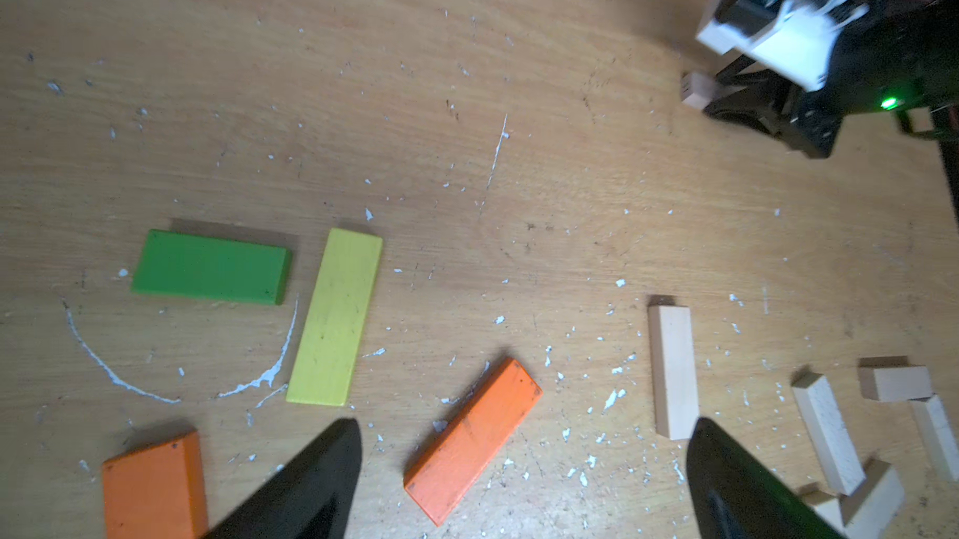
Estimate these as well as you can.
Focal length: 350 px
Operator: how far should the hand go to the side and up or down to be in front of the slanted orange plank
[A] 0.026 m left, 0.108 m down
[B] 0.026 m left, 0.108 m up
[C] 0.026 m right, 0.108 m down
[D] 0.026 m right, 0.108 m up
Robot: [A]
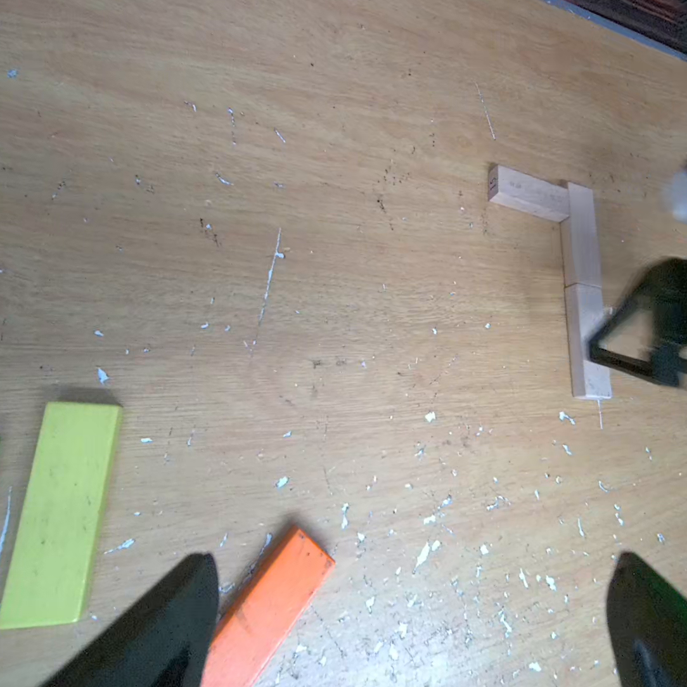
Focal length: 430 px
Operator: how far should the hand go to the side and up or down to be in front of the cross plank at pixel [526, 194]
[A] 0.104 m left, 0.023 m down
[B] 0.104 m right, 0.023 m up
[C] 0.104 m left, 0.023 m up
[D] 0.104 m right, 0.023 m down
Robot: [B]
